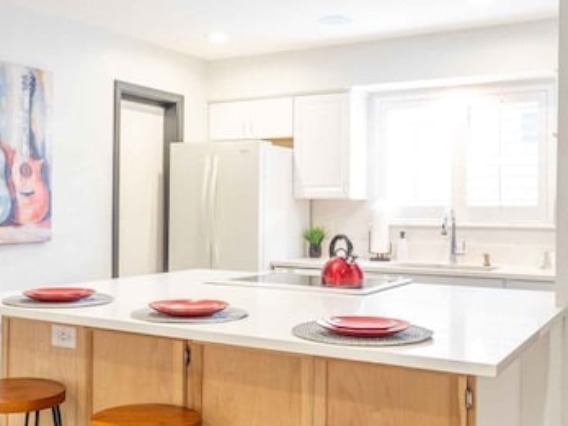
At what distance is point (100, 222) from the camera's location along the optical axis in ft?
15.2

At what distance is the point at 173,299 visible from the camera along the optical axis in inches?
107

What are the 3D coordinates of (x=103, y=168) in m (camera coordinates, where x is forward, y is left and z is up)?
(4.64, 1.18, 0.29)

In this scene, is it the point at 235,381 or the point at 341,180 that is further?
the point at 341,180

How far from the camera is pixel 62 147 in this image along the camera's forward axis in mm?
4344

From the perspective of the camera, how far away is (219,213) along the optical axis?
16.2ft

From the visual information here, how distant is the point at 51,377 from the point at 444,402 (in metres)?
1.52

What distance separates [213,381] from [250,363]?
0.16m

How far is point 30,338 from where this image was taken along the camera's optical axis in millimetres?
2761

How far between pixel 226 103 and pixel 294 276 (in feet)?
7.95

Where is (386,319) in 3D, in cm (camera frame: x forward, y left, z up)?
(221, -31, -33)

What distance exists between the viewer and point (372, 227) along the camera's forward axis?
5293 millimetres

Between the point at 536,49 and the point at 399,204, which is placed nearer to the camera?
the point at 536,49

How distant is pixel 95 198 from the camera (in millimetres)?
4578

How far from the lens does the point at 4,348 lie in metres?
2.83

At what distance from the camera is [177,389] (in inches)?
95.0

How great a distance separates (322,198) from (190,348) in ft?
9.63

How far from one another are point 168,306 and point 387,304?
0.87m

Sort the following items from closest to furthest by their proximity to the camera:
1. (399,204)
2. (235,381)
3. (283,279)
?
(235,381) < (283,279) < (399,204)

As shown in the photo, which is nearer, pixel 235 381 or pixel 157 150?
pixel 235 381

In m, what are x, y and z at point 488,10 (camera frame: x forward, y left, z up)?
(4.21, -1.20, 1.19)

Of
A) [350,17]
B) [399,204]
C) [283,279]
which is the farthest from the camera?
[399,204]

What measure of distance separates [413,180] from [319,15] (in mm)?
1491
